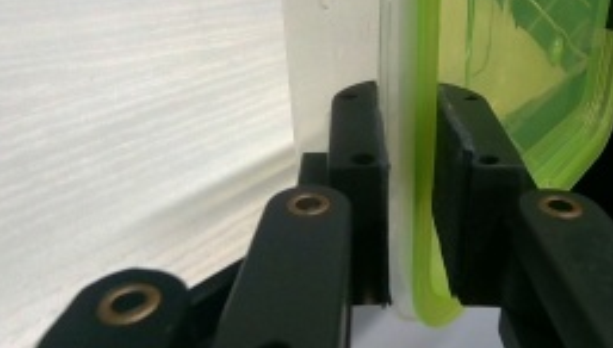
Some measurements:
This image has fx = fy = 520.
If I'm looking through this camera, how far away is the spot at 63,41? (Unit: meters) 0.426 m
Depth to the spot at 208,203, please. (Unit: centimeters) 38.7 cm
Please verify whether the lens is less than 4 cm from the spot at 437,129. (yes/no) no
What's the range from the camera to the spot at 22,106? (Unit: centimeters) 38.3 cm
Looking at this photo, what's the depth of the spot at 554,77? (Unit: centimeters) 20.1 cm
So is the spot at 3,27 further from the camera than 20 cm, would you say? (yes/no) yes
